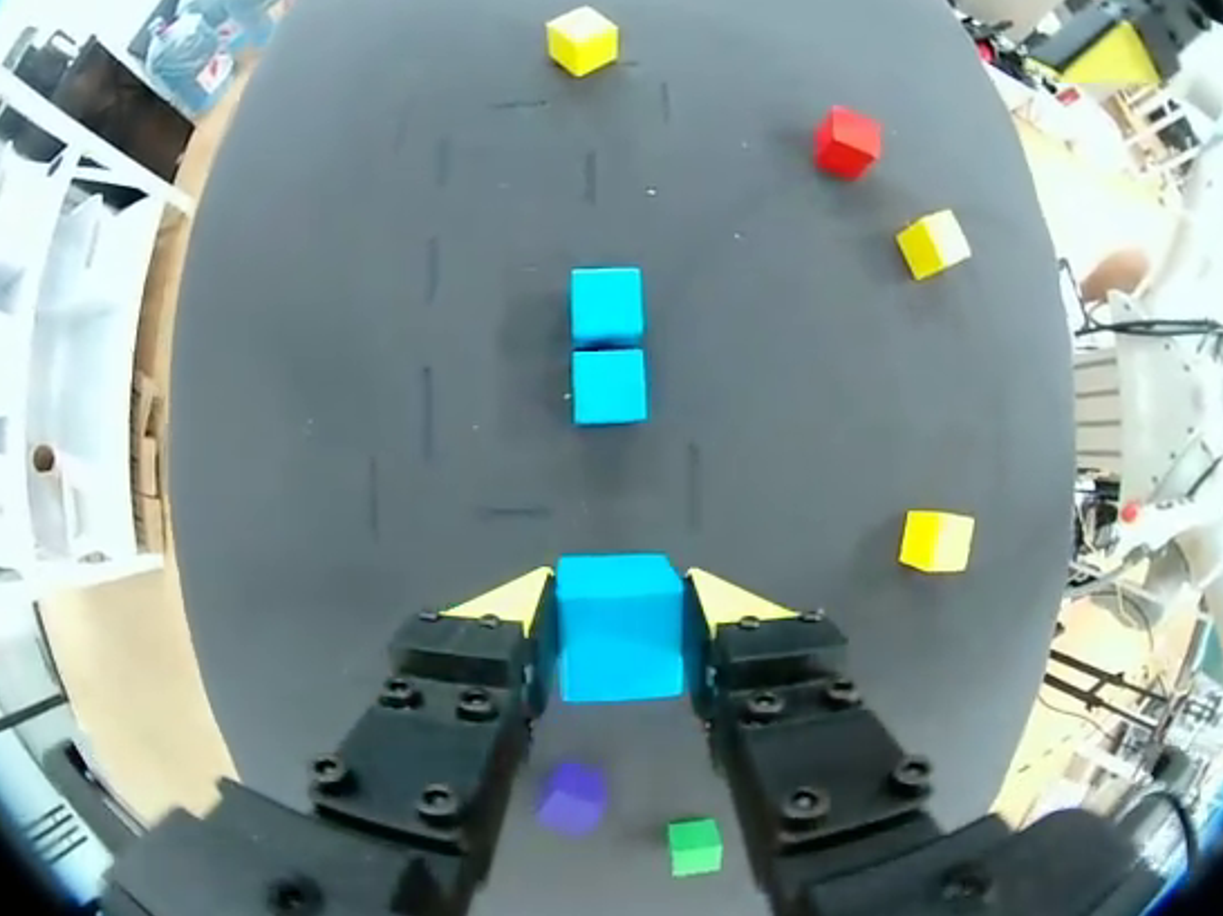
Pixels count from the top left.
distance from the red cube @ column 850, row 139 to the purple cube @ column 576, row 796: 39.0 centimetres
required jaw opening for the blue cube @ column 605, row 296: 3.0 centimetres
